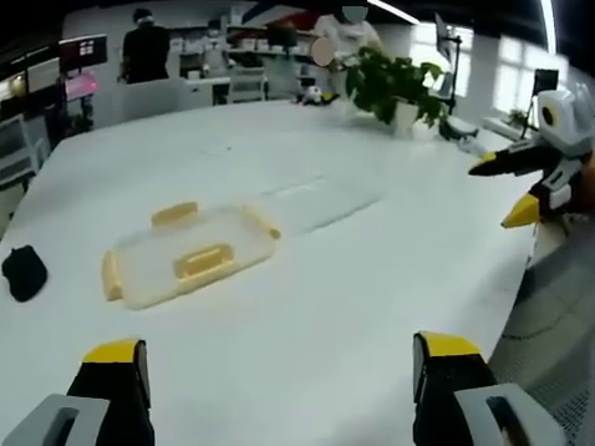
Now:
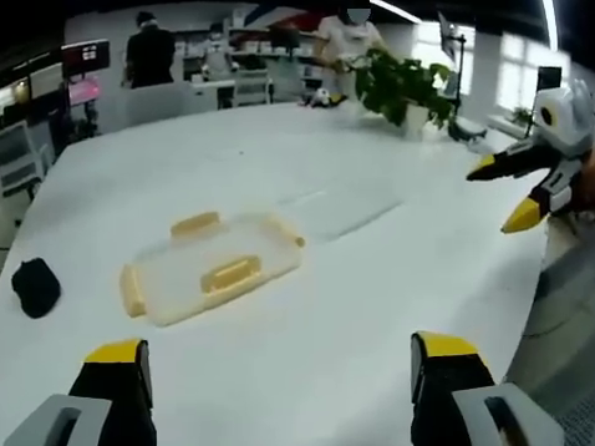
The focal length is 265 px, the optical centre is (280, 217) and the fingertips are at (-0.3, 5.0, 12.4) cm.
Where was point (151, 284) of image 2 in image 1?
[130, 270]
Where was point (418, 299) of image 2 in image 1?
[401, 293]
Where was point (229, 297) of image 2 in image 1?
[202, 283]
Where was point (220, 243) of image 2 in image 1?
[198, 233]
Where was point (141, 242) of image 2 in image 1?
[123, 231]
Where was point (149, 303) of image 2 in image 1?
[127, 288]
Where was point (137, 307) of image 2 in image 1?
[115, 291]
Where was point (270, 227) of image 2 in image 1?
[248, 218]
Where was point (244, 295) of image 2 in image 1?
[217, 282]
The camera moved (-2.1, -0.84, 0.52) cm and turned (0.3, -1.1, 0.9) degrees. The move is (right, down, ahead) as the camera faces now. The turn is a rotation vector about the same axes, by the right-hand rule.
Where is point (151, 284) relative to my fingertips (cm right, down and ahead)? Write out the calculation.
Match in image 1: (130, 270)
Lens distortion: too large to triangulate
Estimated depth ~ 24.6 cm
Right of the camera ~ -13.4 cm
Down from the camera ~ 6.9 cm
From the fingertips = (right, down, depth) - fingertips = (-13.4, 6.9, 24.6) - (-0.3, 5.0, 12.4) = (-13.1, 1.9, 12.2) cm
Between the fingers? no
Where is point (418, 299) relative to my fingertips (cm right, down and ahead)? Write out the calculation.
Match in image 1: (401, 293)
Lens distortion: too large to triangulate
Estimated depth ~ 23.2 cm
Right of the camera ~ 14.0 cm
Down from the camera ~ 8.3 cm
From the fingertips = (right, down, depth) - fingertips = (14.0, 8.3, 23.2) - (-0.3, 5.0, 12.4) = (14.3, 3.3, 10.8) cm
Between the fingers? no
